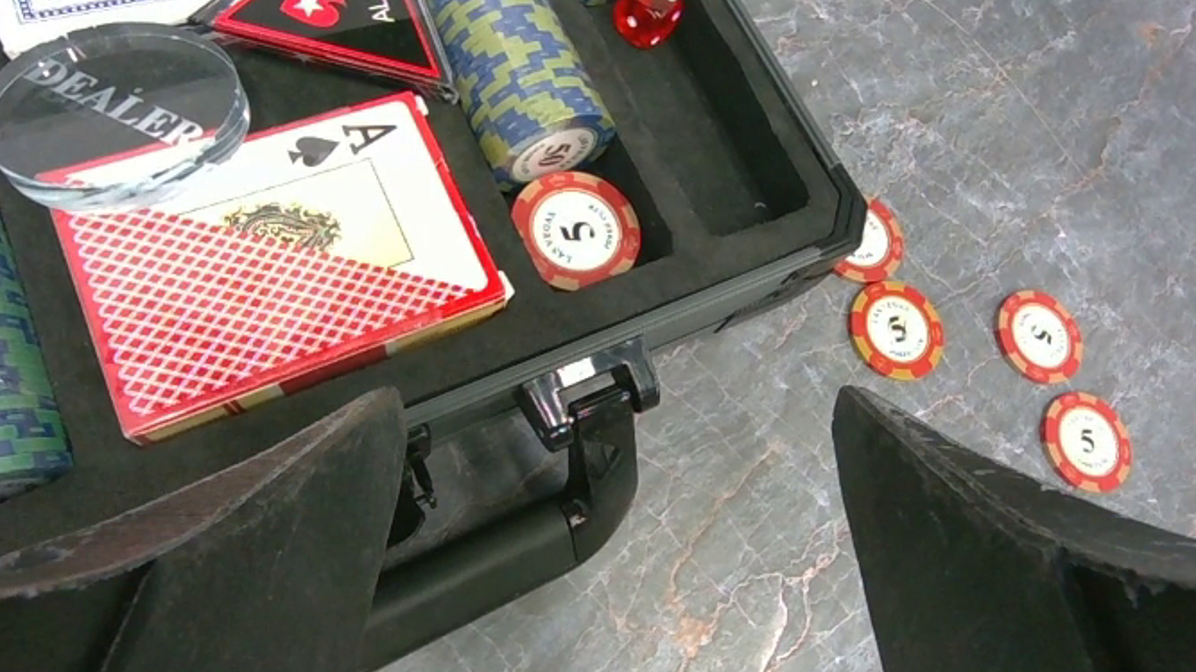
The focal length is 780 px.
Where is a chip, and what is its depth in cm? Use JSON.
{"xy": [1089, 445], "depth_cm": 30.2}
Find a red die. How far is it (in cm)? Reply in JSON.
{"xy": [646, 13], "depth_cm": 26.5}
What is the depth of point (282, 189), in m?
0.193
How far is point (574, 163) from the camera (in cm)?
23.9
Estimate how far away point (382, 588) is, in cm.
21.4
